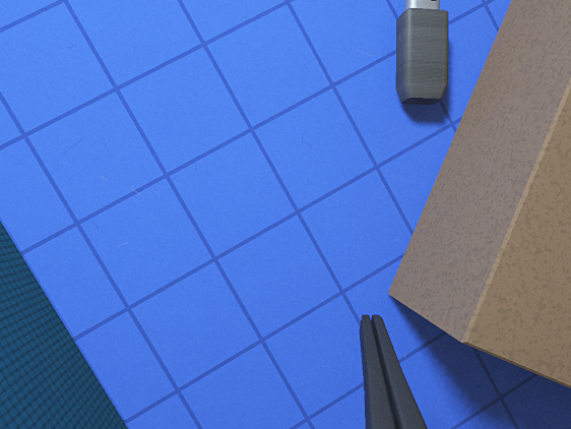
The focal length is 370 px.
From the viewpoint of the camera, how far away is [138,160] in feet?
0.502

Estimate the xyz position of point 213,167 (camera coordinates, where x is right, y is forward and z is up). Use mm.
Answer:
(-30, 156, 20)

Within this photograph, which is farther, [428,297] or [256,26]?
[256,26]

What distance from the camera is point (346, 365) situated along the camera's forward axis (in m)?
0.164

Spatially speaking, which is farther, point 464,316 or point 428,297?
point 428,297

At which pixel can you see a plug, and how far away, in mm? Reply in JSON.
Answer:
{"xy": [422, 48], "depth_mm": 150}

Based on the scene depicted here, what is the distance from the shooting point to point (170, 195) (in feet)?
0.508

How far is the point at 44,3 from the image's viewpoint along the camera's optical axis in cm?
14.8

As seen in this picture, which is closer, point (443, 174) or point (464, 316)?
point (464, 316)

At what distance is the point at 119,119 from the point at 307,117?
0.256 feet

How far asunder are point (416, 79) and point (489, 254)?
7.9cm

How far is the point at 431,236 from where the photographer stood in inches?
5.81

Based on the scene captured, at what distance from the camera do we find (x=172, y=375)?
0.516 feet

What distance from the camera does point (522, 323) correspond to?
0.107 metres

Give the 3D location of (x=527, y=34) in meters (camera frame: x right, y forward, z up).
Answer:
(0.093, 0.140, 0.070)

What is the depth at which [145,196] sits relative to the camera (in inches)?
6.06

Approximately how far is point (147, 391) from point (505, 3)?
0.232 meters

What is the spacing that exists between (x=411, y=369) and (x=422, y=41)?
0.142 m
